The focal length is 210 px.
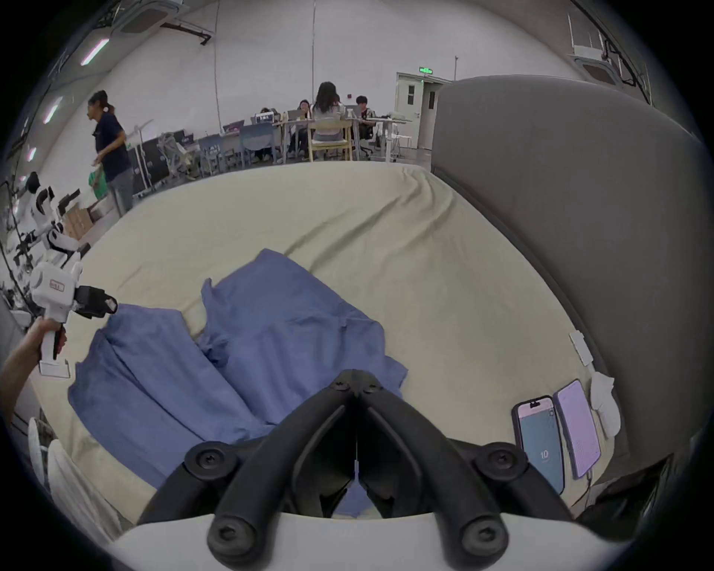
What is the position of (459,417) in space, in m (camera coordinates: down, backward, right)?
(0.162, -0.208, 0.127)

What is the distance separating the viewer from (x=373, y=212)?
56.8cm

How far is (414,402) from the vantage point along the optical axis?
0.23 meters

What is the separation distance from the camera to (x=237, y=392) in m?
0.22

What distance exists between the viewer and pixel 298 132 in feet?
7.61

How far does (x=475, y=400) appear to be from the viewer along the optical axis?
0.730ft

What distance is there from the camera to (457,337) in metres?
0.29

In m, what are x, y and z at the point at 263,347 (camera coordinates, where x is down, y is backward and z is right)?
(0.082, -0.257, -0.125)

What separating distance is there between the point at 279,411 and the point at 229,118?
581.8cm

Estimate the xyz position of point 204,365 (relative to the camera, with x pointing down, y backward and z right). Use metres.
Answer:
(0.110, -0.233, -0.212)

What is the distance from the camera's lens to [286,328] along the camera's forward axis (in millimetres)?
280

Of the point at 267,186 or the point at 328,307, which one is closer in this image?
the point at 328,307

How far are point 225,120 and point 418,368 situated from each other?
5902 mm

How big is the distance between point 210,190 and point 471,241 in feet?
3.81

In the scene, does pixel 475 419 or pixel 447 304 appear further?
pixel 447 304

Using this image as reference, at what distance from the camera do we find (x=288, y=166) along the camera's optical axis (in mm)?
1056

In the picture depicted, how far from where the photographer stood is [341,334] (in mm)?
280

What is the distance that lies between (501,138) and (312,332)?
87.9cm

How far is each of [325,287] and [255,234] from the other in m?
0.28

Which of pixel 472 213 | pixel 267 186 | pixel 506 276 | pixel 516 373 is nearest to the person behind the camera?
pixel 516 373

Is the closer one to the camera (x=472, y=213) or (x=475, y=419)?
(x=475, y=419)

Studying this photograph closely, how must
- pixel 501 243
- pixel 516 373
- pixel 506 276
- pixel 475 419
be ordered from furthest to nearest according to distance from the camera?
pixel 501 243, pixel 506 276, pixel 516 373, pixel 475 419

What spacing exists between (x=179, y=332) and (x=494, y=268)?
24.84 inches
